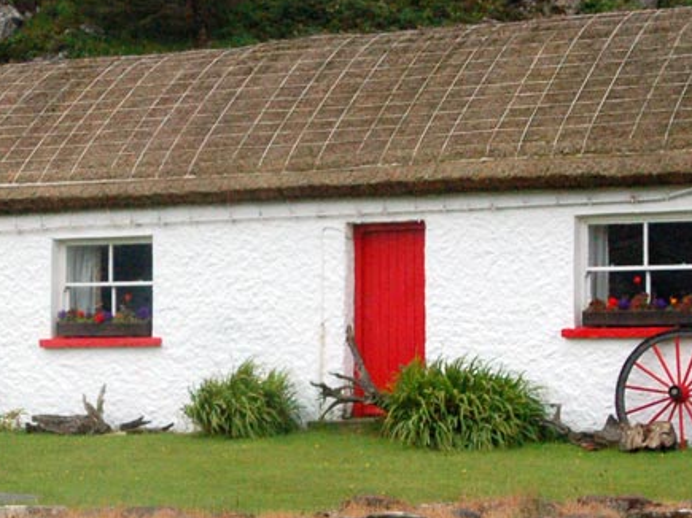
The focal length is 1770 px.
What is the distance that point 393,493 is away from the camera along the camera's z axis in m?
12.6

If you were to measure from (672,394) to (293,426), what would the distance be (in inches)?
156

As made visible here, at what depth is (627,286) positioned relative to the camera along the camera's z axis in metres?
17.5

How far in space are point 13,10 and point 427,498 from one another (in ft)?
104

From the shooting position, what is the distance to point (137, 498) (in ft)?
40.5

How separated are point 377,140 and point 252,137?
162 centimetres

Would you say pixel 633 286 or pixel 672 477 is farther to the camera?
pixel 633 286

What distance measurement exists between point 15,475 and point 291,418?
431cm

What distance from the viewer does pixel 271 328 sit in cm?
1882

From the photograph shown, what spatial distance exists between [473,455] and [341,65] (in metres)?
6.30

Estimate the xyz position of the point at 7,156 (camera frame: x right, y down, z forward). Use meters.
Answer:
(-3.89, -1.18, 20.56)

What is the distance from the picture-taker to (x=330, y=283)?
18522mm

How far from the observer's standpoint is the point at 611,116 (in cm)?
1751

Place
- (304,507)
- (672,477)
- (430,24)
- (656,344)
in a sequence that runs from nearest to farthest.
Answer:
(304,507)
(672,477)
(656,344)
(430,24)

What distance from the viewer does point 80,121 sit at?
21.0 meters

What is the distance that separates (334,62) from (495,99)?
2.79 meters

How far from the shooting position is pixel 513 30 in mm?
20099

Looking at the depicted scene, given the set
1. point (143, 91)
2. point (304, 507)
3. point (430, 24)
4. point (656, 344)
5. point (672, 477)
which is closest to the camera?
point (304, 507)

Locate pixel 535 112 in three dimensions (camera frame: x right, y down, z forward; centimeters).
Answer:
(193, -150, 1803)

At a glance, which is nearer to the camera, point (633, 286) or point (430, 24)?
point (633, 286)

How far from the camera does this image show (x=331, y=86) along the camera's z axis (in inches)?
788

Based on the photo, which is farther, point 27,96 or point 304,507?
point 27,96

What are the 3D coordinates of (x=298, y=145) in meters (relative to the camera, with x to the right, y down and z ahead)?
(-0.51, -1.21, 18.94)
